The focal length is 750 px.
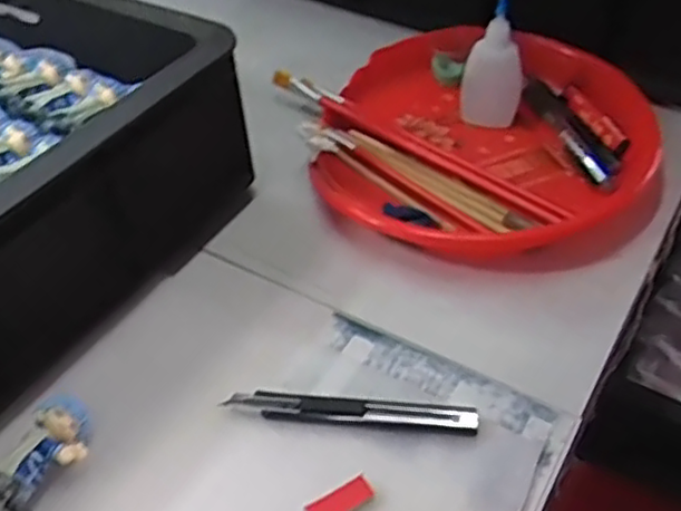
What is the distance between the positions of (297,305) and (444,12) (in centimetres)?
34.2

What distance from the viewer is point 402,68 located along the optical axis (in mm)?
619

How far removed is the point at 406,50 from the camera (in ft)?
2.04

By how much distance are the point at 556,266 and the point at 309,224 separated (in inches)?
6.66

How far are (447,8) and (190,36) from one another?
0.28 m

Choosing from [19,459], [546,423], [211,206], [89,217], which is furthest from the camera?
[211,206]

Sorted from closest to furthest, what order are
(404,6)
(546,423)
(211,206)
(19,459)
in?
(19,459)
(546,423)
(211,206)
(404,6)

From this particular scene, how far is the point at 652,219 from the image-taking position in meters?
0.52

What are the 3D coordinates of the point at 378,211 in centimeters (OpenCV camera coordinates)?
(2.5, -2.9, 50.3)

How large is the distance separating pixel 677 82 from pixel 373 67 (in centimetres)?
34.8

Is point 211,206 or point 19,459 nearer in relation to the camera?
point 19,459

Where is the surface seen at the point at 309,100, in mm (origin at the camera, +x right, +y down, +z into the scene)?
(-25, -125, 609)

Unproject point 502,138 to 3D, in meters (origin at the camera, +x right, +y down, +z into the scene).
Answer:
(0.124, -0.089, 0.575)

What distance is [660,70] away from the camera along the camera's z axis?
0.75 meters

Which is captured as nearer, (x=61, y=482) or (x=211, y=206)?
(x=61, y=482)

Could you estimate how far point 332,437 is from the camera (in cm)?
39.8

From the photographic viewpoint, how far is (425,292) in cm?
48.7

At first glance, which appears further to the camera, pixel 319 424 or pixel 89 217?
pixel 89 217

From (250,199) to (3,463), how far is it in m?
0.25

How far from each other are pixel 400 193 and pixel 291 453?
0.686 ft

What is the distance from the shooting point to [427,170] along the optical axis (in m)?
0.54

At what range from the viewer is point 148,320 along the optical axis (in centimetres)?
45.6

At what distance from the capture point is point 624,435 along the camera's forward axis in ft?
1.96
